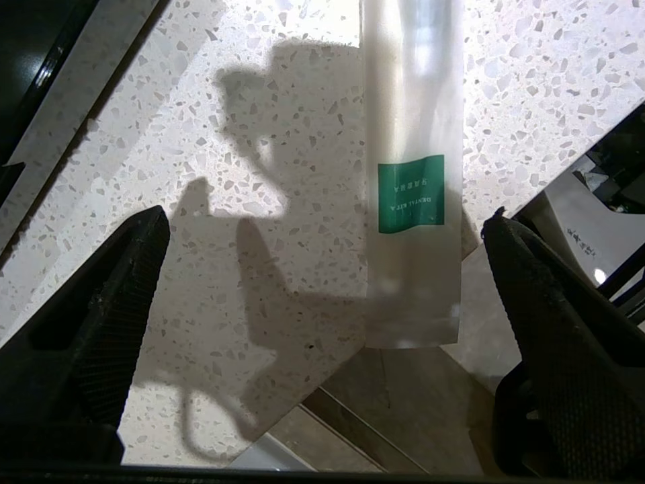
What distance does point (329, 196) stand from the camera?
0.18 meters

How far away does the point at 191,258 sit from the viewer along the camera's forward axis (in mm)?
195

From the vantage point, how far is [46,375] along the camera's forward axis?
0.07m

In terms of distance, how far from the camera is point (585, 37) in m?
0.16

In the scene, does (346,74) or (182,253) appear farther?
(182,253)

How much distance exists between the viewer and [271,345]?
21.0cm

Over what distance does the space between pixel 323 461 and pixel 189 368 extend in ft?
1.41

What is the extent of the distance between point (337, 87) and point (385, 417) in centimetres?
63.8

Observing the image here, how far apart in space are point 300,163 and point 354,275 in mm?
55

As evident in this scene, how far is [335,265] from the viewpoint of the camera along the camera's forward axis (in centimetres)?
19.5

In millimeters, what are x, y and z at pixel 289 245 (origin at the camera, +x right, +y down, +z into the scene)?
(-14, 1, 192)

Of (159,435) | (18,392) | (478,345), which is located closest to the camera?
(18,392)

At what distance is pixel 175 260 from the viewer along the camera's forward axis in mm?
196

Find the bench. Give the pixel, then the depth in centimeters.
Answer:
(238, 222), 18.9 centimeters

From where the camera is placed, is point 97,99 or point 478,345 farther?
point 478,345

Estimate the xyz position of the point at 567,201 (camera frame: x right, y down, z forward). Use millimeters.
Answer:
(432, -72, 802)

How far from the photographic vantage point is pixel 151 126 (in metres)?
0.18

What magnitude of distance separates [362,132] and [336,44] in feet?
0.11
